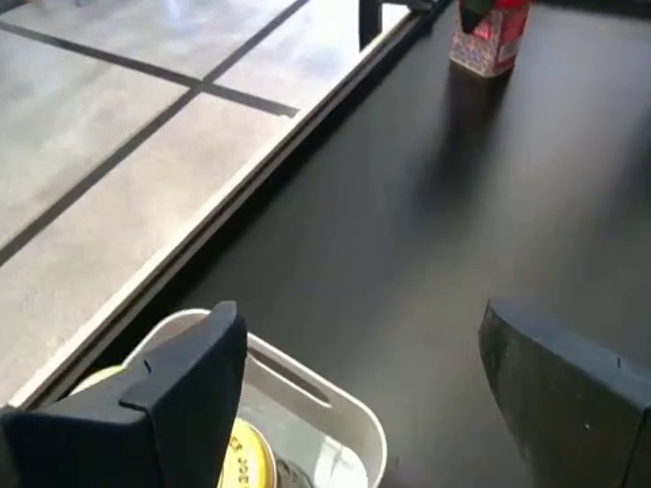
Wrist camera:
In camera coordinates, the spot at pixel x=31, y=204 has a depth of 1582mm.
Relative to the spot at pixel x=589, y=106, the spot at pixel x=535, y=42 is further back by 80mm.
Out of the spot at pixel x=304, y=53 and the spot at pixel x=267, y=424, the one further from the camera is the spot at pixel x=304, y=53.
Of the spot at pixel x=49, y=23 and the spot at pixel x=609, y=262, the one in front from the camera's view is the spot at pixel x=609, y=262.
